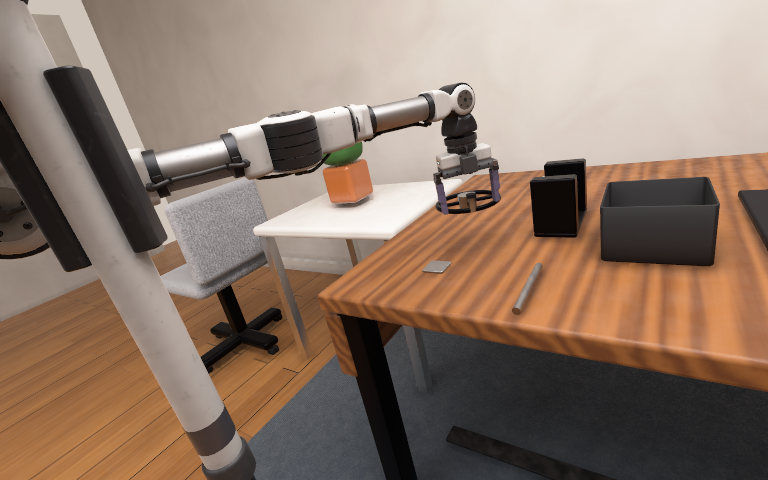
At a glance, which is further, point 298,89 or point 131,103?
point 131,103

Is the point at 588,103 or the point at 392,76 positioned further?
the point at 392,76

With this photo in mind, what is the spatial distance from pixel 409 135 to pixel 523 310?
65.77 inches

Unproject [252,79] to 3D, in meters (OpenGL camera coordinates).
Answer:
(-0.935, 1.141, -2.668)

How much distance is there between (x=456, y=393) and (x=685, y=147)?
1.371m

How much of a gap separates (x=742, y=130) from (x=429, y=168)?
1338mm

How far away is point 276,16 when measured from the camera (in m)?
2.343

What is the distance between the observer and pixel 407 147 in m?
2.218

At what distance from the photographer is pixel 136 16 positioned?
3082 millimetres

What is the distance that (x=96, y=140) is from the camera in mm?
332

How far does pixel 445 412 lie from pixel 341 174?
1.062 meters

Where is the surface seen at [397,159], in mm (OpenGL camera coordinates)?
(82, 491, -2288)

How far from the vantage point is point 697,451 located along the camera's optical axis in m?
1.125

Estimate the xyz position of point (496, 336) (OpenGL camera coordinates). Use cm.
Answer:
(20.4, -17.5, -68.0)

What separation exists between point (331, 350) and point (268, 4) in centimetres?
213.3

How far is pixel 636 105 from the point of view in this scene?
1.560m

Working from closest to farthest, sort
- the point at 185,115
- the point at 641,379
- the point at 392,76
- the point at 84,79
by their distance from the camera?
the point at 84,79, the point at 641,379, the point at 392,76, the point at 185,115

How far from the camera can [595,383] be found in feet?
4.708

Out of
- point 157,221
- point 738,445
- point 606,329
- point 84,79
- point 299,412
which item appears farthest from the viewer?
point 299,412

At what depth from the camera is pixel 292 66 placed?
2.432 m

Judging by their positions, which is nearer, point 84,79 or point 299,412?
point 84,79

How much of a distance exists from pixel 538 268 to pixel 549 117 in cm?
124.0

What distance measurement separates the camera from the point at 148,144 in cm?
379.9
